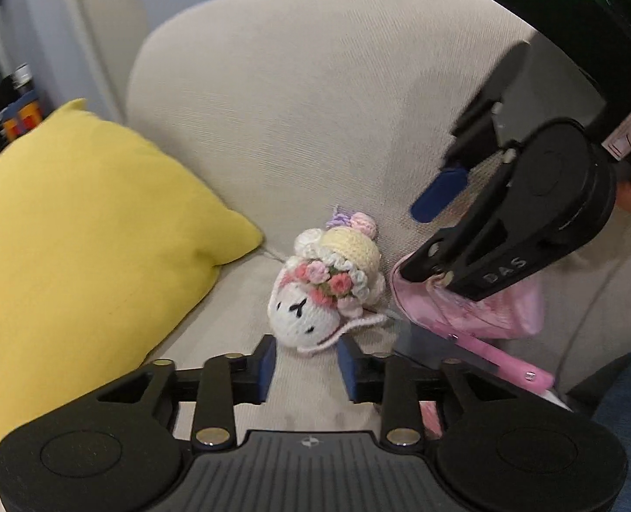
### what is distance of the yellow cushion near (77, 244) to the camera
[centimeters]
about 21.7 centimeters

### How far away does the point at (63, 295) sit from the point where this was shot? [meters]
about 0.203 meters

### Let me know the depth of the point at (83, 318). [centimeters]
about 21.0 centimeters

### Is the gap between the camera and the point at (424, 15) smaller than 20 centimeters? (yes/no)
yes

